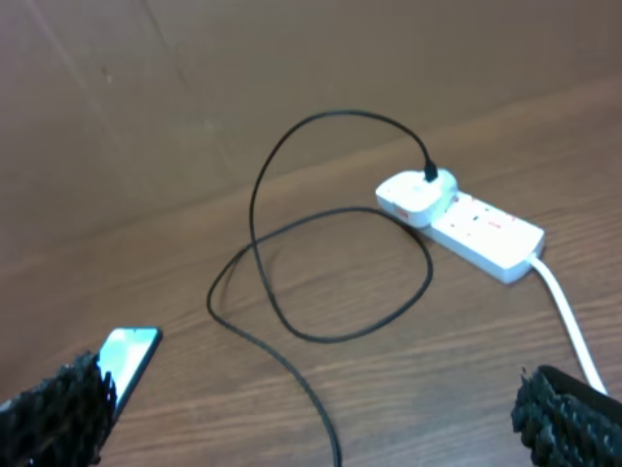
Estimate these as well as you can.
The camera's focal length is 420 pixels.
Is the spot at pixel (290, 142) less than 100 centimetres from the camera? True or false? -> True
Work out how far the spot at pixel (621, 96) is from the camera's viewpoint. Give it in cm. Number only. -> 55.1
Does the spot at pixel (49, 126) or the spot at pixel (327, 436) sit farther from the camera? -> spot at pixel (49, 126)
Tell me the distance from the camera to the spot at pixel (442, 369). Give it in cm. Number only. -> 35.1
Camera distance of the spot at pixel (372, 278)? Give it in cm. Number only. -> 45.4
